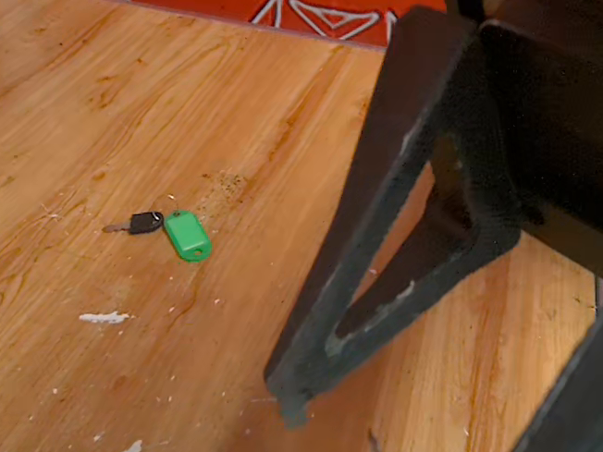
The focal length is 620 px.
Operator: Please determine how far apart point 144,145 and the green tagged key at 185,234 are.
(1) 0.06 m (2) 0.12 m (3) 0.03 m
Robot: 2
Operator: How far is point 101,97 located from point 325,286?
(1) 0.33 m (2) 0.51 m
Robot: 2
Operator: what's the real distance point 453,19 to point 82,358
(1) 0.15 m (2) 0.31 m
Robot: 2
Operator: How far away does point 144,145 sit from the point where this was shot?
(1) 0.92 m (2) 0.53 m (3) 0.30 m (4) 1.61 m
Robot: 2
Operator: Where along the depth axis is the green tagged key at 185,234, counting from the camera?
(1) 0.44 m (2) 0.12 m (3) 0.86 m (4) 0.23 m
Robot: 1
Operator: How much further away from here is point 169,439 than point 453,19?
(1) 0.21 m (2) 0.10 m
Robot: 1
Operator: Camera distance of point 82,358?
(1) 0.22 m (2) 0.38 m
Robot: 2
Operator: I want to know how far point 371,204 is from the camera.
(1) 0.27 m (2) 0.12 m (3) 0.03 m (4) 0.06 m
Robot: 2
